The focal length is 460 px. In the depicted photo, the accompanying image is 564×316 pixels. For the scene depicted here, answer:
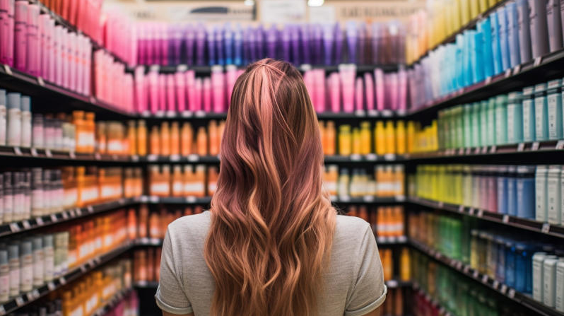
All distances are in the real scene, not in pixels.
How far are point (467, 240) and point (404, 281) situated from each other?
1490mm

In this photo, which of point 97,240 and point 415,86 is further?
point 415,86

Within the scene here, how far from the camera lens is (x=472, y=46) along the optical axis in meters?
3.25

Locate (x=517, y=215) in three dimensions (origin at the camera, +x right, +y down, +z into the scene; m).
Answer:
(1.35, 0.33, 2.71)

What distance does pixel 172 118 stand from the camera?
486cm

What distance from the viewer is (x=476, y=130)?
3.25m

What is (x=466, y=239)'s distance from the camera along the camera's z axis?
3476mm

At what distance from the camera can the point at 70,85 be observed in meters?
3.15

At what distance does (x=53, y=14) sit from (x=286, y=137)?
2493 millimetres

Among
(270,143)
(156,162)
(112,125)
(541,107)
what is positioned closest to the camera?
(270,143)

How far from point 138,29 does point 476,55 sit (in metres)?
3.30

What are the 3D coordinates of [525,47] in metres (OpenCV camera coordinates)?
(1.33, -0.60, 2.60)

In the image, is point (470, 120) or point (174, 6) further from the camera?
point (174, 6)

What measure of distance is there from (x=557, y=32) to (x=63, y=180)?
3.04 m

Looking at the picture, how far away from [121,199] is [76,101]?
1300 mm

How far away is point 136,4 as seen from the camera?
6000mm

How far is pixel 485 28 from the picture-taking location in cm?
304

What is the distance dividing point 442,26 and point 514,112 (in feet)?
4.84

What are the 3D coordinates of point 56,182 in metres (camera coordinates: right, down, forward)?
(-1.47, 0.16, 2.98)

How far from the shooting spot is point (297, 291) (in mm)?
1150

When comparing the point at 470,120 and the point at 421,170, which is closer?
the point at 470,120

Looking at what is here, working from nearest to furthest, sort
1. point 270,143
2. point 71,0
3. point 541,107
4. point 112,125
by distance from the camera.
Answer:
point 270,143 → point 541,107 → point 71,0 → point 112,125

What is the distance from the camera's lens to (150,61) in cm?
481
